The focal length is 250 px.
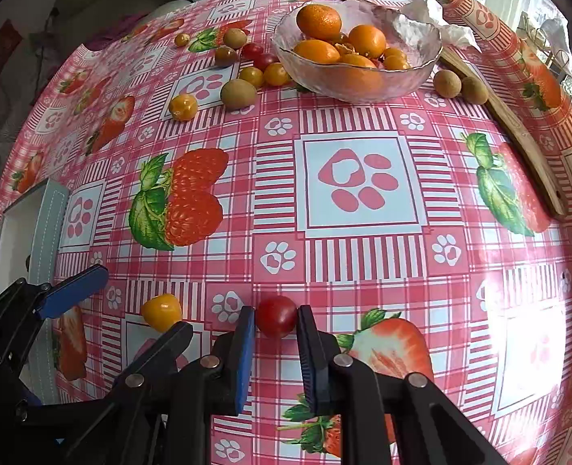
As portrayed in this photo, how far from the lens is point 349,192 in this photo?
0.142 meters

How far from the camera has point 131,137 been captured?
0.201 m

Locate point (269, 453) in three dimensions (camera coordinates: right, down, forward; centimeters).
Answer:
(-0.8, 12.7, 10.1)

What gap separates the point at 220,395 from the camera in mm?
63

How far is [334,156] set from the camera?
0.495 ft

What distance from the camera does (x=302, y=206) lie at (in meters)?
0.144

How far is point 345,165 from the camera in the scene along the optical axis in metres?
0.148

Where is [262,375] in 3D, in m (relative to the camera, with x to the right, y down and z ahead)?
(-0.012, 0.077, 0.118)

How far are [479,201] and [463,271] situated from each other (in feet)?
0.161

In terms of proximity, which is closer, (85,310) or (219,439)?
(219,439)

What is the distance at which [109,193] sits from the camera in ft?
0.603

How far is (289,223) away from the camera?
14.2cm

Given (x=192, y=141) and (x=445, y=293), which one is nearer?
(x=445, y=293)

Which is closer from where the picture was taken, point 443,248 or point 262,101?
point 443,248

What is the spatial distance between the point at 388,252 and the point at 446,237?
3.9cm

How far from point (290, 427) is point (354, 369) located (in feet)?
0.240

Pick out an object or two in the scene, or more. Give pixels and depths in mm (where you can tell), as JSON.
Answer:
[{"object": "wooden board", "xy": [524, 145]}, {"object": "yellow tomato", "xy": [183, 107], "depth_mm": 171}, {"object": "kiwi", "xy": [238, 93], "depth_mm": 161}, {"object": "glass bowl", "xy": [356, 86]}, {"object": "tablecloth", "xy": [362, 259], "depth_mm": 129}, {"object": "red cherry tomato", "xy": [275, 316], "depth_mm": 111}]

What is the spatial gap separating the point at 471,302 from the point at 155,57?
0.436 meters
